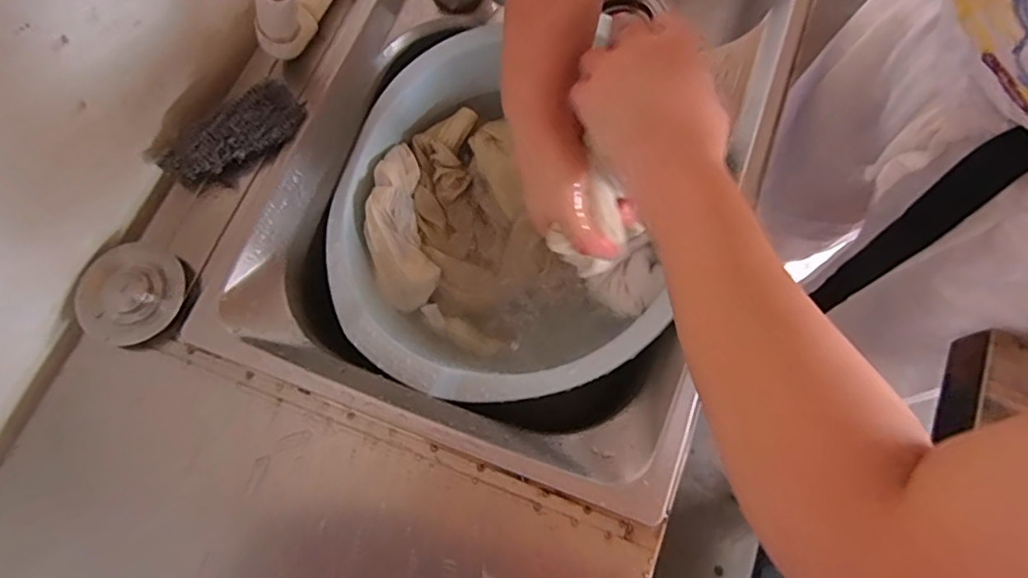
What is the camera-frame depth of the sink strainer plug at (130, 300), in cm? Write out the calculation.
Opposite edges: (74, 295), (186, 295)
True span across the line of sight ≈ 9.1 cm
Span in the image = 186 - 74 = 112 px
Focal length ≈ 580 px
Depth = focal length · true span / span in the image = 580 · 9.1 / 112 = 47.1 cm
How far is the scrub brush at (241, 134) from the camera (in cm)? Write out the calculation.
Opposite edges: (181, 184), (292, 92)
True span across the line of sight ≈ 12.5 cm
Span in the image = √((292 - 181)² + (184 - 92)²) = 144 px
Depth = focal length · true span / span in the image = 580 · 12.5 / 144 = 50.3 cm
